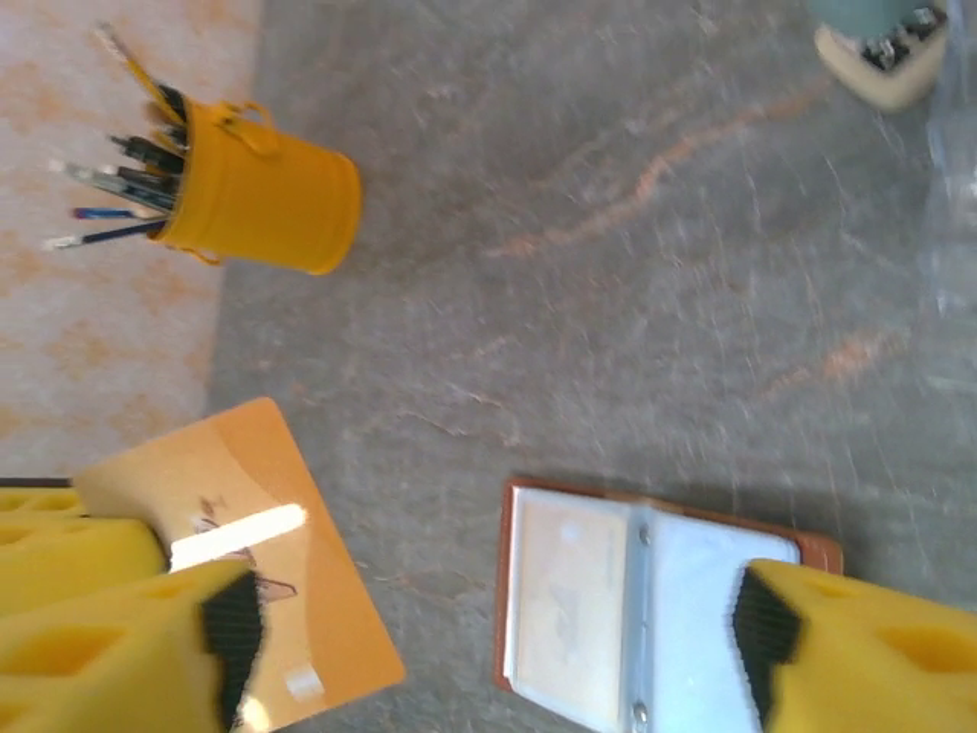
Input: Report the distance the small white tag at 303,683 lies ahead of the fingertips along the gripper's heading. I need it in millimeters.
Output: 35 millimeters
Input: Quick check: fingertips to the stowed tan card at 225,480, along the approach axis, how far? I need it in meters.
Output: 0.050 meters
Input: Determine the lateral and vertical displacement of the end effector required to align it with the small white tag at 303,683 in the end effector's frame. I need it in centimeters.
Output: 5.1 centimeters left, 7.2 centimeters down
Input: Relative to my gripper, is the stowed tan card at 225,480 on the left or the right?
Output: Left
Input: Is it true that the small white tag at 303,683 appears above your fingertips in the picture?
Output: No
